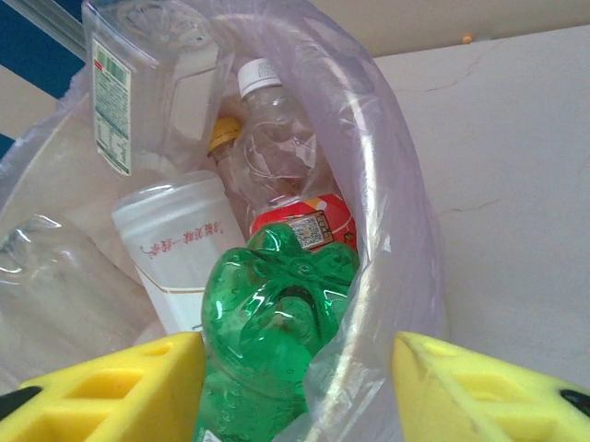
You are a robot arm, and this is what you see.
[request] Camera-wise, the point at 171,210 or the white table @ 497,138, which is closer?
A: the point at 171,210
B: the white table @ 497,138
[reply] A
[request] I'd like the distance from the camera to the green dimpled plastic bottle @ 277,313.
A: 0.12 m
B: 0.08 m
C: 0.17 m
[reply] A
[request] How much extra distance from the camera does the point at 172,230 have compared with the point at 301,329?
A: 0.04 m
B: 0.08 m
[reply] B
[request] How far does the camera sit from the point at 17,396? No need to be exact.
[reply] 0.06 m
[request] Work out how far the point at 489,174 is from the camera's viewpoint.
A: 0.56 m
B: 1.18 m
C: 0.81 m
D: 0.39 m
[reply] D
[request] Give me the range from the camera to the point at 384,358.
A: 0.05 m
B: 0.03 m
C: 0.10 m
D: 0.19 m
[reply] C
[request] Quick one: depth of the point at 380,307?
A: 0.04 m
B: 0.10 m
C: 0.17 m
D: 0.06 m
[reply] B
[request] How distant is the point at 172,230 from the point at 384,358?
A: 0.29 m
B: 0.07 m
C: 0.60 m
D: 0.14 m
[reply] D
